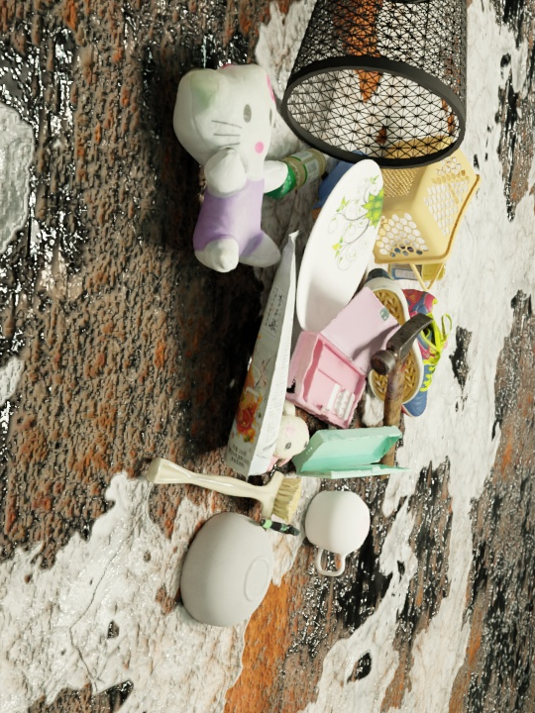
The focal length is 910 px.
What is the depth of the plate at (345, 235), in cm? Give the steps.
Edge pixels: (363, 160), (319, 331)
Physical span ~ 22.4 cm
Span in the image = sqrt((363 - 319)**2 + (331 - 160)**2) = 177 px
Distance from the camera = focal length * physical span / span in the image = 910 * 22.4 / 177 = 115.2 cm
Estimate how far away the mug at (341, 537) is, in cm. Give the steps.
Edge pixels: (336, 490), (336, 576)
Physical span ~ 12.4 cm
Span in the image = 576 - 490 = 86 px
Distance from the camera = focal length * physical span / span in the image = 910 * 12.4 / 86 = 131.2 cm
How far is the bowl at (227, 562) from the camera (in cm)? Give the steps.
Edge pixels: (227, 512), (227, 626)
Physical span ~ 13.6 cm
Span in the image = 626 - 512 = 114 px
Distance from the camera = focal length * physical span / span in the image = 910 * 13.6 / 114 = 108.6 cm
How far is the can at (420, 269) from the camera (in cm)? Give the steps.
Edge pixels: (390, 254), (445, 269)
Physical span ~ 8.9 cm
Span in the image = sqrt((445 - 390)**2 + (269 - 254)**2) = 57 px
Distance from the camera = focal length * physical span / span in the image = 910 * 8.9 / 57 = 142.1 cm
